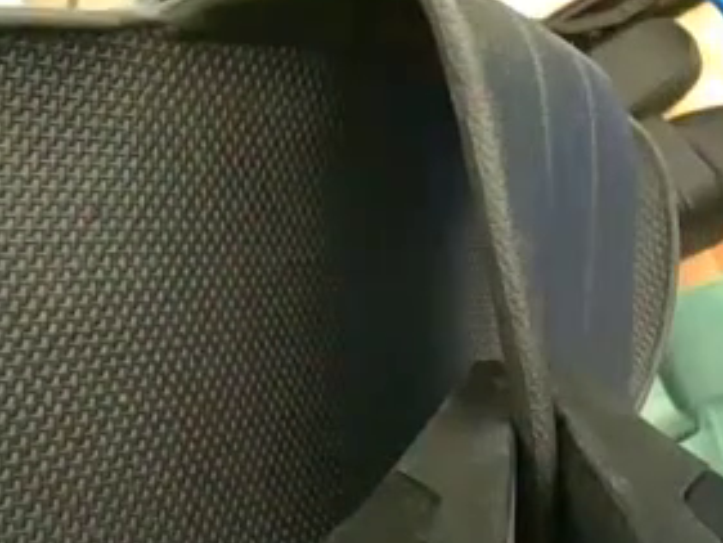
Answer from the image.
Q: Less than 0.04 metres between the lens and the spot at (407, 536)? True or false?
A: false
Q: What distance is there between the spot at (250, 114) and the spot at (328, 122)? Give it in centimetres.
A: 1.2
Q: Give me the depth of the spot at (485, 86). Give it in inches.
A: 3.6
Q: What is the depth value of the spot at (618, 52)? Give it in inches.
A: 26.5
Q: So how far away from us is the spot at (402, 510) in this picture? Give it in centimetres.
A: 6.8
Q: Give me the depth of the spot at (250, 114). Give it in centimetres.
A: 12.8
